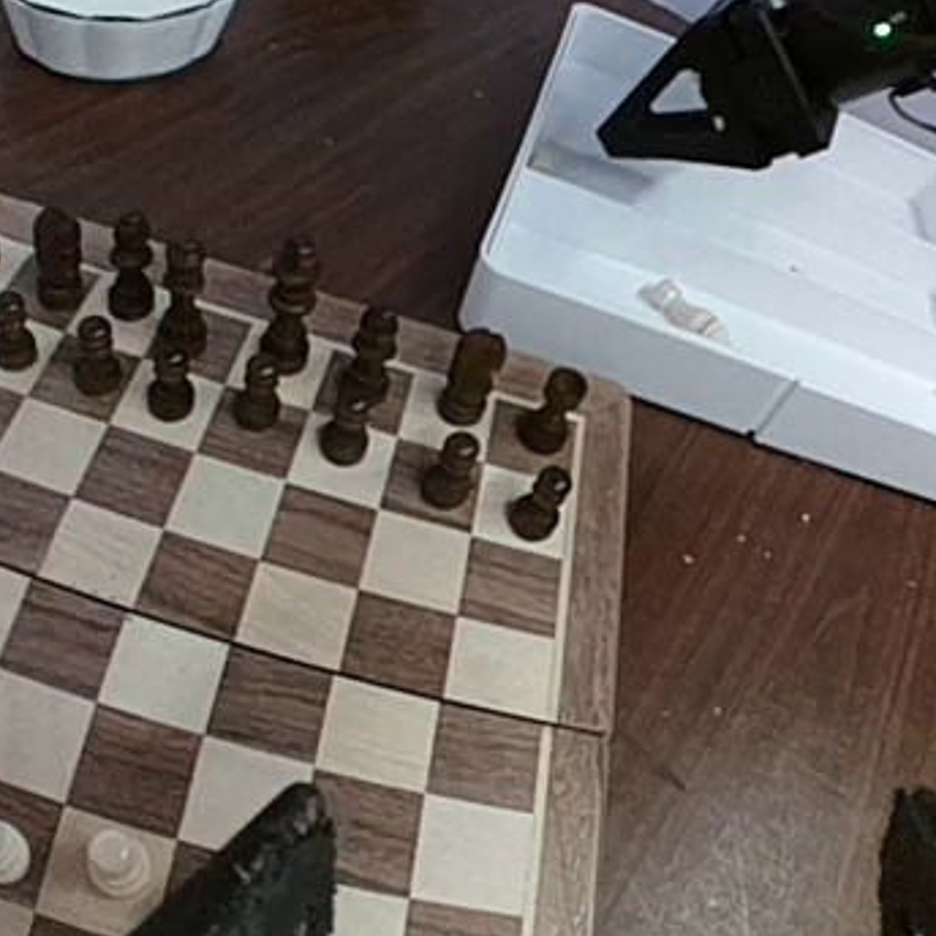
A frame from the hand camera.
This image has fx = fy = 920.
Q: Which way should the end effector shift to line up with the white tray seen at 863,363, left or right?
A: Should be right.
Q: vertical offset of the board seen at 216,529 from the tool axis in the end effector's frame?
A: In the gripper's frame, the vertical correction needed to align with the board seen at 216,529 is 62 mm down.
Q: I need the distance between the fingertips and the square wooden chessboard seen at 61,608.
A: Approximately 196 mm.
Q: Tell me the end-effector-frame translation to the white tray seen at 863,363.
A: Move 129 mm right, 101 mm down and 356 mm forward.
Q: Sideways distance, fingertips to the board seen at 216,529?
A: Maybe 117 mm left.
